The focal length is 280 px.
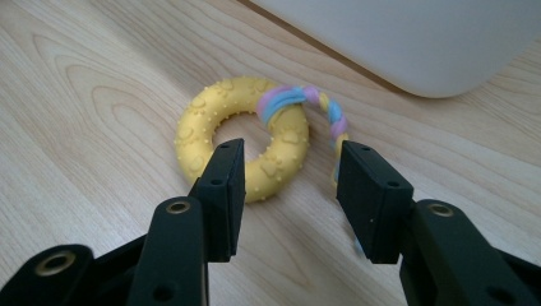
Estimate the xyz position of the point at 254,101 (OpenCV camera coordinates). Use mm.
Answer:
(-8, -27, 146)

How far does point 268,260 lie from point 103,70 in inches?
6.30

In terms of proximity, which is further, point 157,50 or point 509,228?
point 157,50

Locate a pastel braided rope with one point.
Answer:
[334,111]

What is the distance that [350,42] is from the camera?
5.97 inches

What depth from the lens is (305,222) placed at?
136 mm

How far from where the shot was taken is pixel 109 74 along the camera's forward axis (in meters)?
0.18

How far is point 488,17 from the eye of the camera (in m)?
0.10

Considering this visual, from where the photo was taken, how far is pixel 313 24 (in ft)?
0.53

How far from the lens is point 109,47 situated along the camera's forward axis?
7.49 inches

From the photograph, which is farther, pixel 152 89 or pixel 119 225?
pixel 152 89

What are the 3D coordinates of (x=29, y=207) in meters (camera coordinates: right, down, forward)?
(-0.128, 0.029, 0.147)

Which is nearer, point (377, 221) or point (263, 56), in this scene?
point (377, 221)

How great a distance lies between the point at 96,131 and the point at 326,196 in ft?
0.45

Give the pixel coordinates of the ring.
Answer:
(209, 120)

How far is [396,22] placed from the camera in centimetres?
12.3

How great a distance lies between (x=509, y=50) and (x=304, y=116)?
94 millimetres

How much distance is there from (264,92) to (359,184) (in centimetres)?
7.7

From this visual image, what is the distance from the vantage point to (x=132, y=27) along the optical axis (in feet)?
0.65

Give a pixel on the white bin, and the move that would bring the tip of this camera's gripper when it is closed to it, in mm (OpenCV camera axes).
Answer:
(408, 38), offset (54, -58, 12)
